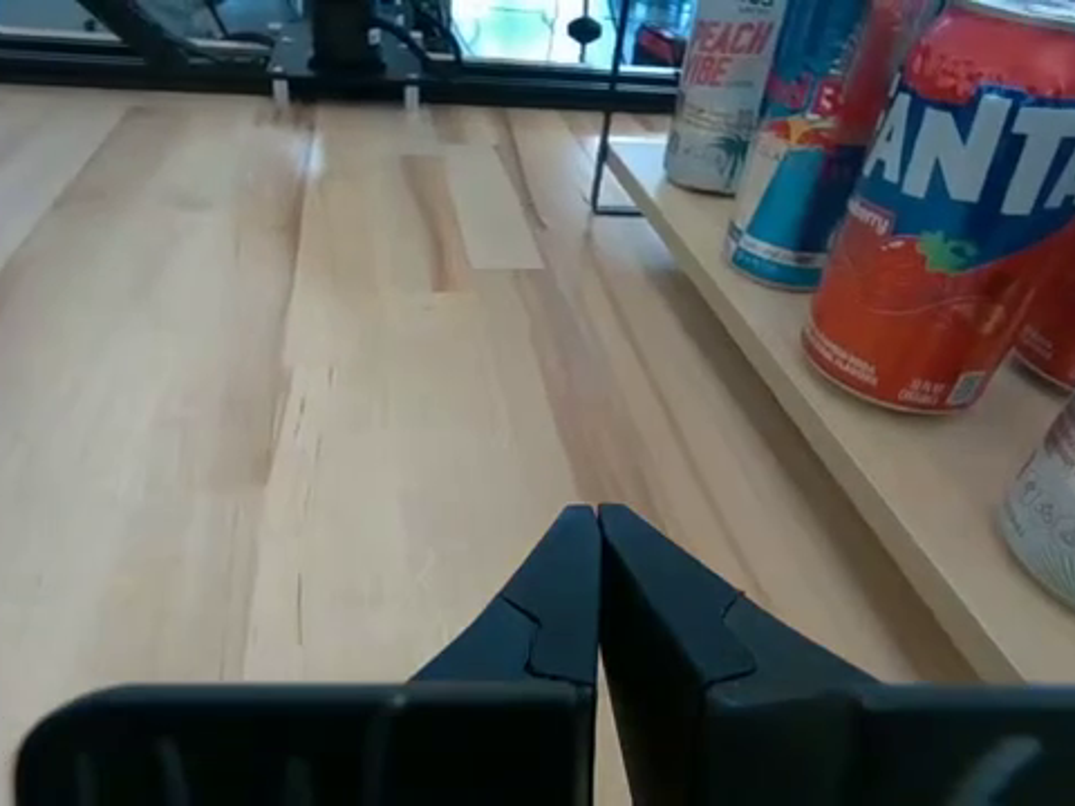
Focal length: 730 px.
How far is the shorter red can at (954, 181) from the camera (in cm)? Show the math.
Physical size ≈ 6.3 cm
Edges: (874, 141), (1073, 240)
Size in the image = √((1073 − 874)² + (240 − 141)²) = 222 px
Distance = focal length × physical size ÷ size in the image = 730 × 6.3 ÷ 222 = 20.7 cm
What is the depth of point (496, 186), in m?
0.501
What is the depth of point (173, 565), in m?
0.228
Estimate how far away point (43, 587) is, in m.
0.217
